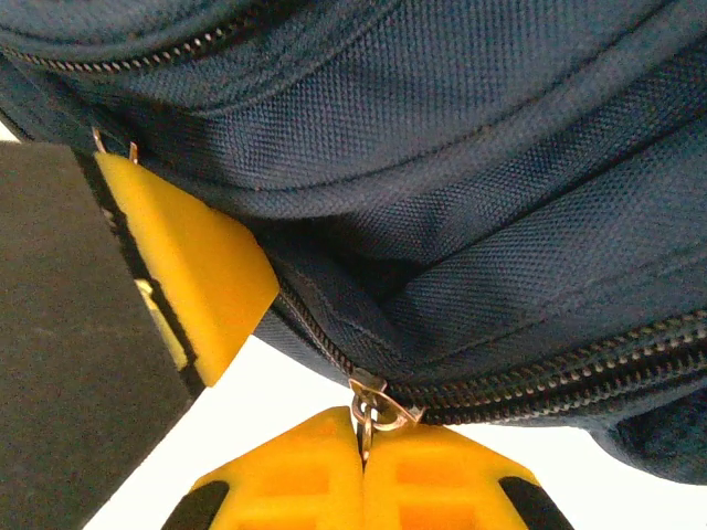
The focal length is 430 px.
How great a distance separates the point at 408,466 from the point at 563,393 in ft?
0.10

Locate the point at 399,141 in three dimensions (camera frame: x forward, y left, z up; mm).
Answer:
(68, -7, 19)

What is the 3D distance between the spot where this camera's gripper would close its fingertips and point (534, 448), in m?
0.09

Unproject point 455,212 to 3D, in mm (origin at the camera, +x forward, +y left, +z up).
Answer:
(78, -18, 9)

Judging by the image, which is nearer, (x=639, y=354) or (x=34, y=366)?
(x=34, y=366)

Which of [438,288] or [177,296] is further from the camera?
[438,288]

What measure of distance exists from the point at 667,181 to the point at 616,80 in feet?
0.06

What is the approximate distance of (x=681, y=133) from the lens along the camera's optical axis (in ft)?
0.21

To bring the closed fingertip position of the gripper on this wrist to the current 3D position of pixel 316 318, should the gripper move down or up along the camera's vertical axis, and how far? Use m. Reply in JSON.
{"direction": "up", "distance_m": 0.024}

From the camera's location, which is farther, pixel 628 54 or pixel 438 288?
pixel 438 288

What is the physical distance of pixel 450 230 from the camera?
0.265 feet

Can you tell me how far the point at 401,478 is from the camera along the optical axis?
6.3 cm

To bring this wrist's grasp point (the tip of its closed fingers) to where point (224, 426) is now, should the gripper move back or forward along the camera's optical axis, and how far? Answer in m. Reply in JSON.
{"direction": "forward", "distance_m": 0.094}

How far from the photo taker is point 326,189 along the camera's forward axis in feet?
0.25

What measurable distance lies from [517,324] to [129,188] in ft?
0.21

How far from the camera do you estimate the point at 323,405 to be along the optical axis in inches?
6.78

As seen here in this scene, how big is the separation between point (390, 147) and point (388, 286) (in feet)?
0.10

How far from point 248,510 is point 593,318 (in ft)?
0.20

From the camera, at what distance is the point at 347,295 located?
0.09 meters

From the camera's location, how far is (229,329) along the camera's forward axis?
0.215ft

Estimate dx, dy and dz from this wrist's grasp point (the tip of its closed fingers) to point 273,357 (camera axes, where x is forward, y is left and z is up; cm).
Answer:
(8.6, 3.6, -0.3)

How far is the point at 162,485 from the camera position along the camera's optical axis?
0.20m

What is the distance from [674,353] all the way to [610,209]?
2.6 cm

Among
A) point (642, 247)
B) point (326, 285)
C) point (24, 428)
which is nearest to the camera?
point (24, 428)

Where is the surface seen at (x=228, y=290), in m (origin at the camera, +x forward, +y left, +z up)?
(0.070, 0.021, -0.004)

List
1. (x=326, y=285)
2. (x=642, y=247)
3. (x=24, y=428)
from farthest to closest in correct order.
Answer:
(x=326, y=285) > (x=642, y=247) > (x=24, y=428)

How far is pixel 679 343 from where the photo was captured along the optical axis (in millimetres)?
68
